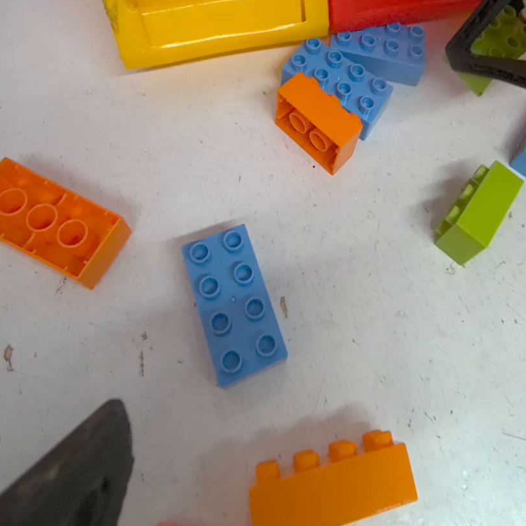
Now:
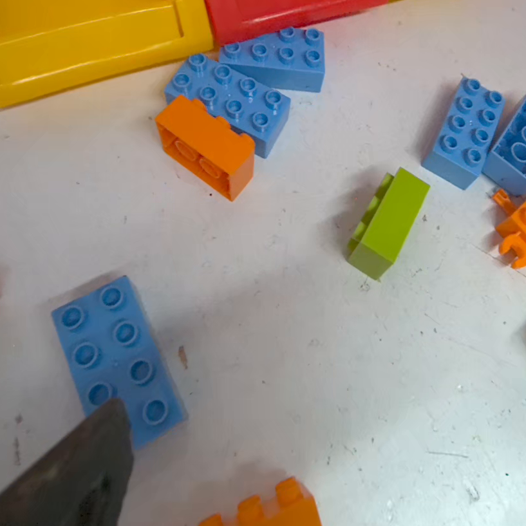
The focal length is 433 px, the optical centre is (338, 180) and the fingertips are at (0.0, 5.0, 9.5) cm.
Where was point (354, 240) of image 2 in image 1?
[448, 222]
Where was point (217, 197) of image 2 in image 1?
[319, 170]
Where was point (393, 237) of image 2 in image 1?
[486, 224]
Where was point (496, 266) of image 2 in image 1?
out of view
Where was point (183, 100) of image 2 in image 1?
[301, 77]
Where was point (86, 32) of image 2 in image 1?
[225, 8]
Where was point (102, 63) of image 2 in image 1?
[234, 37]
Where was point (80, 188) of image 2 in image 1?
[203, 146]
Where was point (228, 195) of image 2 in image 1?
[330, 169]
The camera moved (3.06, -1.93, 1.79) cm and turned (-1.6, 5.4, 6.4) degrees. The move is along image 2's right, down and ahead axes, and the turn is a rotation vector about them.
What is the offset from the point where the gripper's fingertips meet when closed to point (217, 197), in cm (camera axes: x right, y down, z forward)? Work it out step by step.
In image 1: (319, 170)
Lens distortion: small
Corrected for the turn = (319, 170) rotated by (1.6, -5.4, -6.4) degrees = (276, 162)
Disparity in x = 276 - 217 = 59 px
Pixels from centre = 276 - 338 = -62 px
Depth = (focal length × move right - pixels from centre × move ahead) / disparity = (433 × 3.06 - (-62) × 1.79) / 59 = (1324.98 - (-110.98)) / 59 = 1435.96 / 59 = 24.3 cm
Right of the camera = (x - centre x) × depth / focal length = (217 - 338) × 24.3 / 433 = -6.8 cm
Down from the camera = (y - centre y) × depth / focal length = (197 - 180) × 24.3 / 433 = 1.0 cm
From the fingertips = (right, down, depth) - fingertips = (-6.8, 1.0, 24.3) - (0.0, 5.0, 9.5) = (-6.8, -4.0, 14.8) cm
Would the fingertips close on that exact spot? no
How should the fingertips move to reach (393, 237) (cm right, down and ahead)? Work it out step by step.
In image 1: (486, 224)
Lens distortion: small
Corrected for the turn = (486, 224) rotated by (1.6, -5.4, -6.4) degrees = (445, 197)
Disparity in x = 445 - 393 = 52 px
Pixels from centre = 445 - 338 = 107 px
Depth = (focal length × move right - pixels from centre × move ahead) / disparity = (433 × 3.06 - 107 × 1.79) / 52 = (1324.98 - 191.53) / 52 = 1133.45 / 52 = 21.8 cm
Right of the camera ≈ 2.7 cm
Down from the camera ≈ 2.7 cm
From the fingertips = (right, down, depth) - fingertips = (2.7, 2.7, 21.8) - (0.0, 5.0, 9.5) = (2.7, -2.3, 12.3) cm
Would the fingertips close on that exact spot? no
